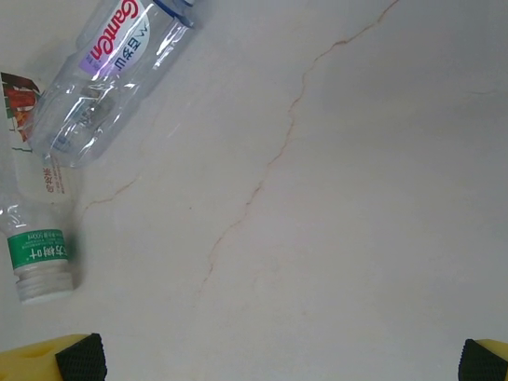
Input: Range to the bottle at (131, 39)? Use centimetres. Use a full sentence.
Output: The distance from the camera to the bottle at (131, 39) is 23.5 cm.
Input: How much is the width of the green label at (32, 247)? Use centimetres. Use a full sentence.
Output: The span of the green label at (32, 247) from edge to edge is 2.6 cm.
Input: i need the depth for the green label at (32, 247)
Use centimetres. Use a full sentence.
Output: The image puts the green label at (32, 247) at a depth of 29.9 cm.
